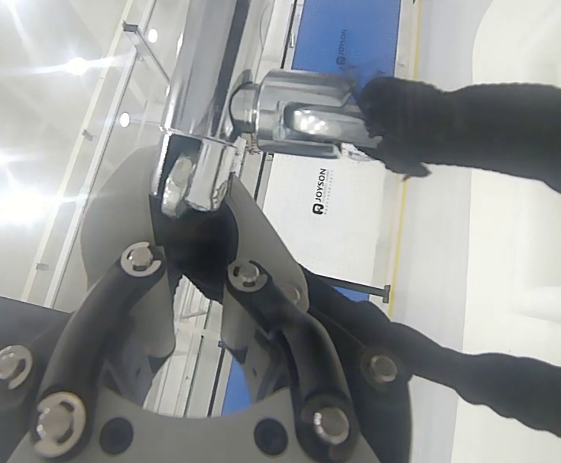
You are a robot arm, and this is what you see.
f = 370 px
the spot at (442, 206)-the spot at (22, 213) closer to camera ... the spot at (442, 206)
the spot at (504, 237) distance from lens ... 0.5m
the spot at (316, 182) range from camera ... 3.3m
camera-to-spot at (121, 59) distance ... 3.9m
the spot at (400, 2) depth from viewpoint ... 3.4m
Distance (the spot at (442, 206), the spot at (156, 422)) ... 2.6m
